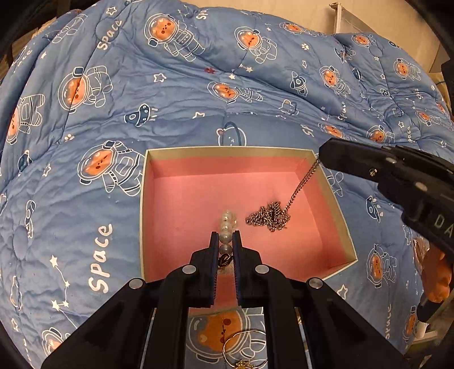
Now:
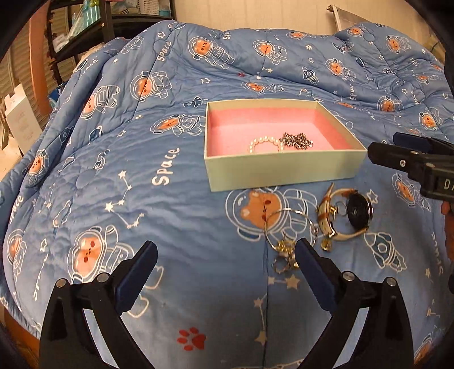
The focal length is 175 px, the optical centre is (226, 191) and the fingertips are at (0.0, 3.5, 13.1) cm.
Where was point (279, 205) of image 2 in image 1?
[240, 325]
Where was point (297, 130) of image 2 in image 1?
[274, 189]
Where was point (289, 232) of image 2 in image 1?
[247, 351]
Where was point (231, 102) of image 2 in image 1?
[184, 148]
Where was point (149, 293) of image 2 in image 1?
out of view
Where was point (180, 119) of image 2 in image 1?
[114, 156]
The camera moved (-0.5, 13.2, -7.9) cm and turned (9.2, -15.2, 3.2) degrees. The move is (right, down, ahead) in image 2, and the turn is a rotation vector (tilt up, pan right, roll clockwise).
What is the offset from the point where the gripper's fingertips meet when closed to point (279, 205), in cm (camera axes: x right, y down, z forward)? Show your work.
In image 1: (240, 325)
Lens distortion: too large to triangulate
Depth: about 17.9 cm
Right of the camera: about 5.7 cm
Down from the camera: about 1.5 cm
Offset = (right, down, depth) - fingertips = (5.7, 1.5, 17.9) - (0.0, 3.5, 13.1) = (5.7, -2.0, 4.8) cm
Is that point where the fingertips would close? no
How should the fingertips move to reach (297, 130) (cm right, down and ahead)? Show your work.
In image 1: (274, 189)
Lens distortion: too large to triangulate
Depth: about 27.3 cm
Right of the camera: about 12.4 cm
Down from the camera: about -10.7 cm
Offset = (right, down, depth) - fingertips = (12.4, -10.7, 27.3) - (0.0, 3.5, 13.1) = (12.4, -14.2, 14.2) cm
Is that point where the fingertips would close? no
